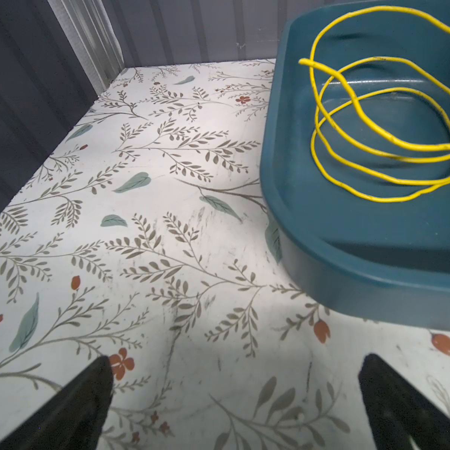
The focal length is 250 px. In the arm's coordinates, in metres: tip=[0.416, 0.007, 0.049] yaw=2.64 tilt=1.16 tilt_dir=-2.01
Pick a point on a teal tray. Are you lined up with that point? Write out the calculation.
Teal tray: at (383, 280)
Where the gripper would land, going straight down: (243, 388)
Error right in the image ≈ 0.049 m
Error up in the image ≈ 0.015 m
Image right, in the arm's axes = (cos(yaw), sin(yaw)) = (cos(2.64), sin(2.64)) = (-0.877, 0.481)
Image up, in the arm's axes = (-sin(yaw), cos(yaw)) = (-0.481, -0.877)
Move = error right × image right + error up × image up = 0.049 × (-0.877, 0.481) + 0.015 × (-0.481, -0.877) = (-0.050, 0.010) m
Target = tip + move = (0.416, 0.007) + (-0.050, 0.010) = (0.366, 0.017) m
Length of the move = √((-0.050)² + 0.010²) = 0.051 m
Lined up (within 0.02 m)? 0.051 ≥ 0.02, so no
